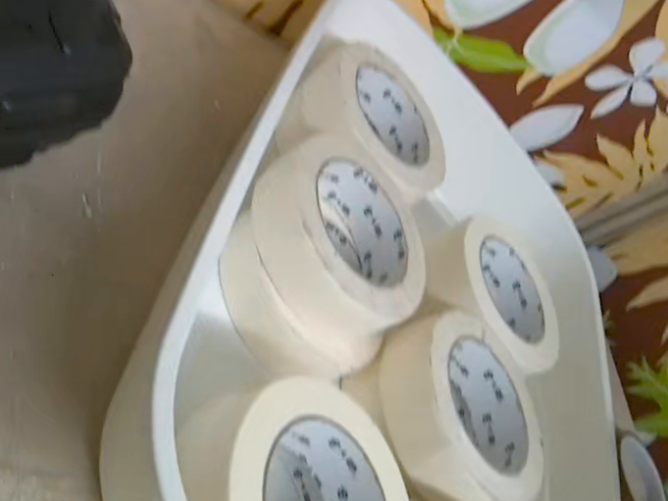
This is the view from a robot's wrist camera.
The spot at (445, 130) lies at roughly 0.577 m from the camera.
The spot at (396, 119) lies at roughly 0.532 m from the camera.
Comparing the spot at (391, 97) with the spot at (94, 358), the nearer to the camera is the spot at (94, 358).
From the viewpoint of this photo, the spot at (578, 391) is 0.523 m away.
